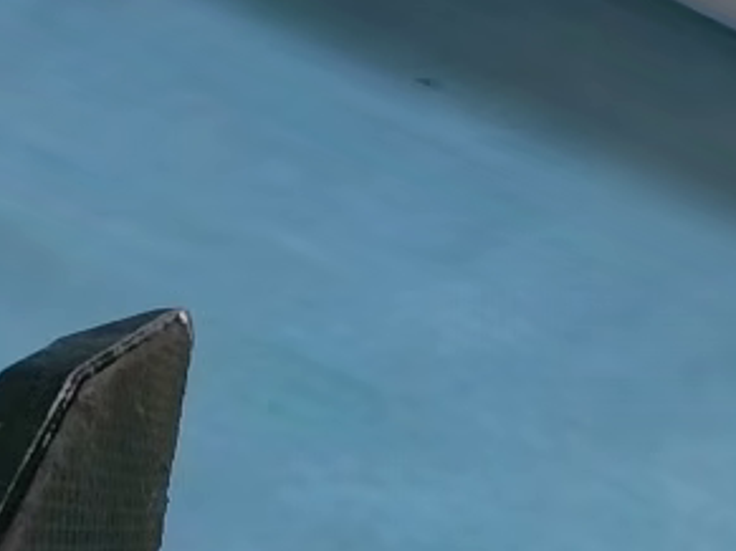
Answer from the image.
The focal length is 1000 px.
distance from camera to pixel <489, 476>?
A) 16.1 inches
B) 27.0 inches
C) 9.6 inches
C) 9.6 inches
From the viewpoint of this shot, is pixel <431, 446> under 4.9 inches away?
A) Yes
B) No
B) No
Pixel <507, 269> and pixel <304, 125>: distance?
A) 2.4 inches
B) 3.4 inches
B) 3.4 inches
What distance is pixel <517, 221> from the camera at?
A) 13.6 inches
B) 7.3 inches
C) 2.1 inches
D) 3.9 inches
A) 13.6 inches
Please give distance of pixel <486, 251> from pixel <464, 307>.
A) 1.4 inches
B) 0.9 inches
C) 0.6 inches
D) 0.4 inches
A) 1.4 inches
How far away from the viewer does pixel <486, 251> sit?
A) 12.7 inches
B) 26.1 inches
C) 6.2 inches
A) 12.7 inches
